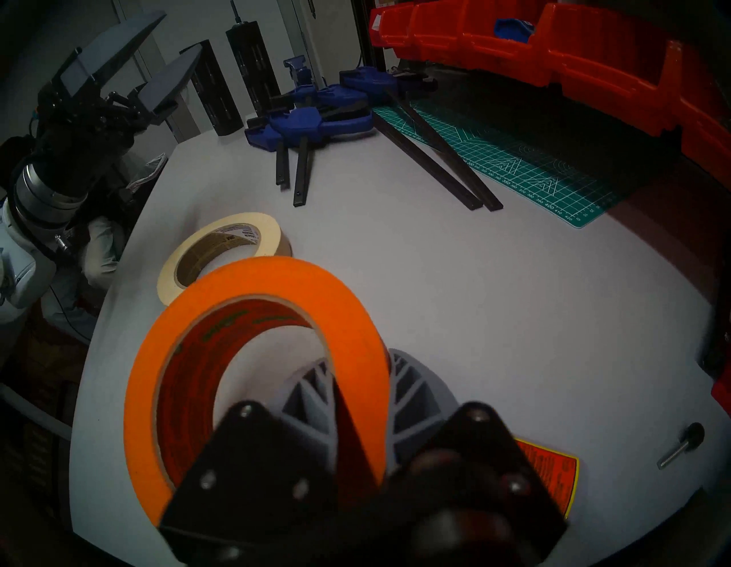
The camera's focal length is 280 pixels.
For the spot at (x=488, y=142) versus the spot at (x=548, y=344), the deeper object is the spot at (x=488, y=142).
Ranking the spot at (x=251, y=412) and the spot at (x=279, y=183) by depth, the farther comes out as the spot at (x=279, y=183).
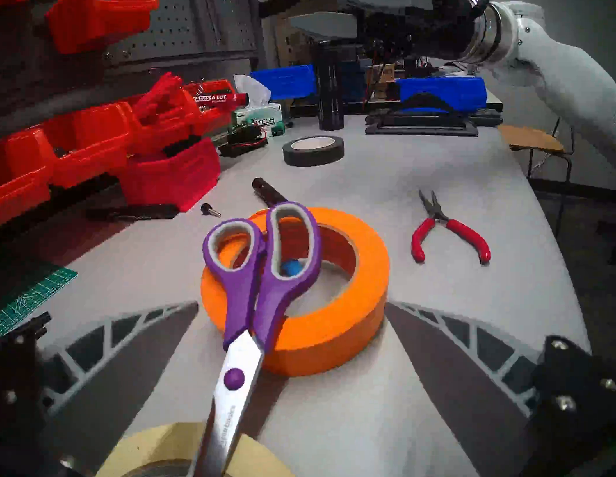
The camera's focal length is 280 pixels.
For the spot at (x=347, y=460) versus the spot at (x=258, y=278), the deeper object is the spot at (x=258, y=278).
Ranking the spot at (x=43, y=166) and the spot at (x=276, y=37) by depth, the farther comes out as the spot at (x=276, y=37).
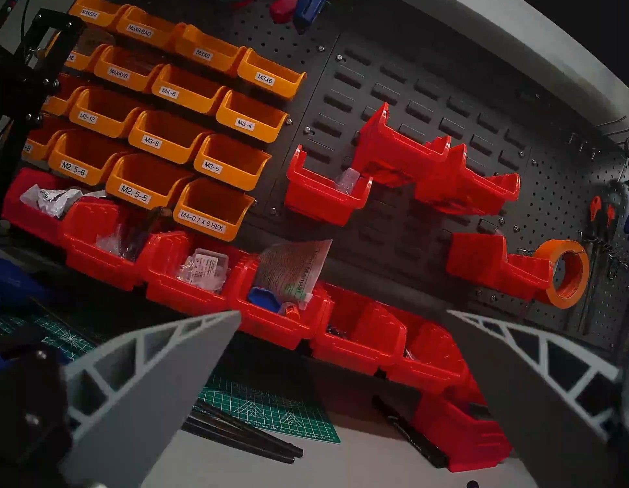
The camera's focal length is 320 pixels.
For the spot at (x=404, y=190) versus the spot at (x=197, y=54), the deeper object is the spot at (x=404, y=190).
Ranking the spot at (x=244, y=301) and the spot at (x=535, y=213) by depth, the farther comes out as the spot at (x=535, y=213).
